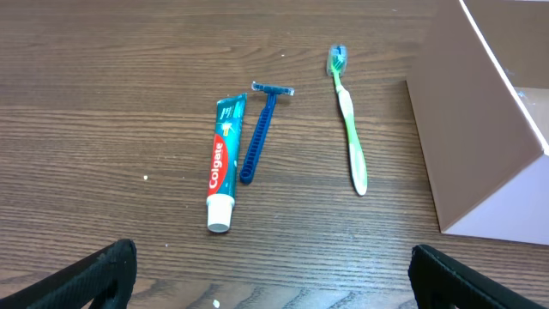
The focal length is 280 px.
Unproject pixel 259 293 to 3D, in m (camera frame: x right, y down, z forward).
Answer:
(-0.011, 0.091, 0.184)

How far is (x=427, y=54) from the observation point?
0.866 ft

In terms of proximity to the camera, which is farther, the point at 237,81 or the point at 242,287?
the point at 237,81

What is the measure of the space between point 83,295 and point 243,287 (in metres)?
0.130

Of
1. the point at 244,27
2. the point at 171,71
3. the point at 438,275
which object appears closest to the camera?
the point at 438,275

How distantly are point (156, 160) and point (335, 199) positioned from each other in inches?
6.32

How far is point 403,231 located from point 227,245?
0.132 m

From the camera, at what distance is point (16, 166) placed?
0.805 feet

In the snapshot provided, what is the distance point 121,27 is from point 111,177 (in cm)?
25.9

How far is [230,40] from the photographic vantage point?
1.192 feet

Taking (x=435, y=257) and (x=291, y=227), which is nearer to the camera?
(x=435, y=257)

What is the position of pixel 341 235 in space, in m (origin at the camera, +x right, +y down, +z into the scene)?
(0.049, 0.060, 0.207)

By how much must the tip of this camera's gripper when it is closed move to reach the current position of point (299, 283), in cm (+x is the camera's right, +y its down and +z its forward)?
(1.7, 5.3, 9.2)

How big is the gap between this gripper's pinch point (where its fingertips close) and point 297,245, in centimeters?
11.3

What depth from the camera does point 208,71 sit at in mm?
325

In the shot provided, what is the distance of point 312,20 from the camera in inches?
15.51

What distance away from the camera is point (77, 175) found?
0.786 ft

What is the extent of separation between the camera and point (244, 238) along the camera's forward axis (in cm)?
20.6

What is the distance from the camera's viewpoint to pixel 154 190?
0.755 feet

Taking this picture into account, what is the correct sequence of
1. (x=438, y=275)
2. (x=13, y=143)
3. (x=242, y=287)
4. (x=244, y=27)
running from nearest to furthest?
(x=438, y=275) → (x=242, y=287) → (x=13, y=143) → (x=244, y=27)

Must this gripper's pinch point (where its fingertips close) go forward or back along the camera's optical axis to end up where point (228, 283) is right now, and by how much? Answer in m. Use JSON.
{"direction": "forward", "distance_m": 0.092}

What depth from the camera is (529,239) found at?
0.651ft

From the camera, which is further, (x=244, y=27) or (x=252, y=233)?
(x=244, y=27)

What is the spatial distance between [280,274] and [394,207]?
104mm

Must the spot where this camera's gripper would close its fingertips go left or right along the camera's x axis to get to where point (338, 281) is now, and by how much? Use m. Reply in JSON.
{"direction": "right", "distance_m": 0.043}

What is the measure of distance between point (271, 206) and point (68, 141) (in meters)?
0.206

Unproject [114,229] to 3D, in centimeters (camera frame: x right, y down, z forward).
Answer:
(-12.3, 5.7, 21.0)
